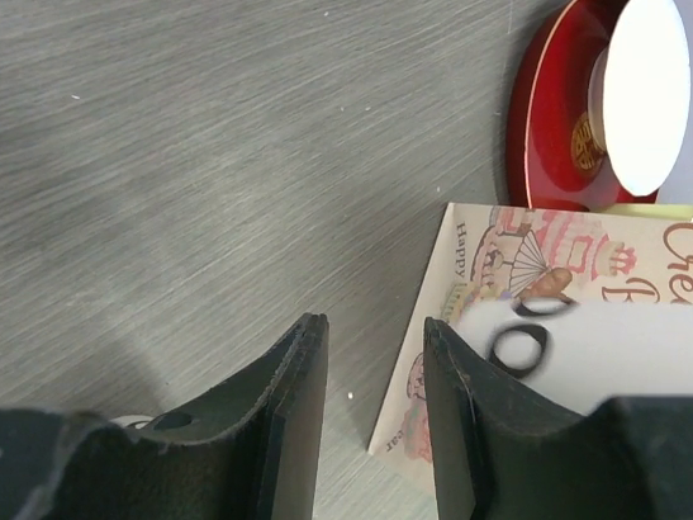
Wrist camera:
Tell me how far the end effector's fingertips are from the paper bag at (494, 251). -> 22.8 cm, roughly.
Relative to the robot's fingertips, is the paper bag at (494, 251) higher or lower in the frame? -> In the frame, the paper bag at (494, 251) appears higher than the robot's fingertips.
